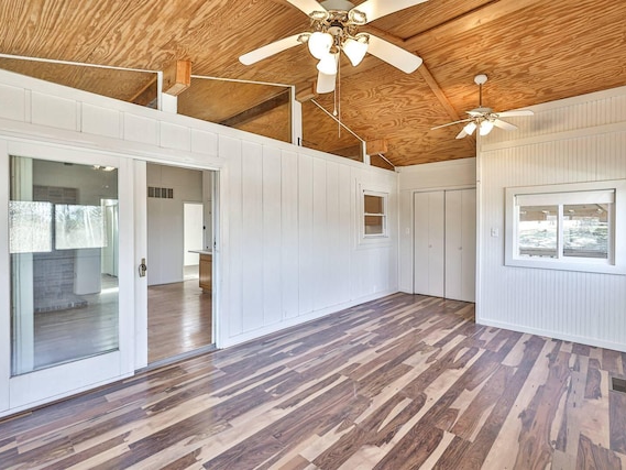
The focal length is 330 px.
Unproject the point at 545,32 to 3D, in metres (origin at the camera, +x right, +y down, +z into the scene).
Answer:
(2.25, -1.96, 3.11)

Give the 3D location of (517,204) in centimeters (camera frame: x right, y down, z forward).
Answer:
(281, -42, 442)

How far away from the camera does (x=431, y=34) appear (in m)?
3.31

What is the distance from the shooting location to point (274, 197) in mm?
4321

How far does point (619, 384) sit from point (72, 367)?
479cm

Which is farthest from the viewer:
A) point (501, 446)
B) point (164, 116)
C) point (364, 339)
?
point (364, 339)

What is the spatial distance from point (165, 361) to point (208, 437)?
1422 mm

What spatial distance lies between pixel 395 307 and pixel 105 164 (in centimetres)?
456

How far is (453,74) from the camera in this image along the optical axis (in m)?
3.92

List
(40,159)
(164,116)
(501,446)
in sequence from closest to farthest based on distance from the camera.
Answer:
(501,446) → (40,159) → (164,116)

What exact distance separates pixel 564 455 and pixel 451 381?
1.01 m

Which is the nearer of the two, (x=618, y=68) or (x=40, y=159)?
(x=40, y=159)

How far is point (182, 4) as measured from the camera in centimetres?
259

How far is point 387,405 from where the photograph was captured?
2.59 m

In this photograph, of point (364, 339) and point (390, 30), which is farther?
point (364, 339)

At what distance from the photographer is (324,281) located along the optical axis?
16.7 ft

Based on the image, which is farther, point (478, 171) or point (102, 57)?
point (478, 171)

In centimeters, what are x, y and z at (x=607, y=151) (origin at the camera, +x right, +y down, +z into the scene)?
(340, -96, 368)

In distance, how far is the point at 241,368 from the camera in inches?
129

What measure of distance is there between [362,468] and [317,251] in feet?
10.6

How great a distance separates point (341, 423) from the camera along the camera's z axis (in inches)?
93.1

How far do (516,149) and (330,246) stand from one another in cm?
292

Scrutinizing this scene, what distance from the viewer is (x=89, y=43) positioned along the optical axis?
2.77 meters
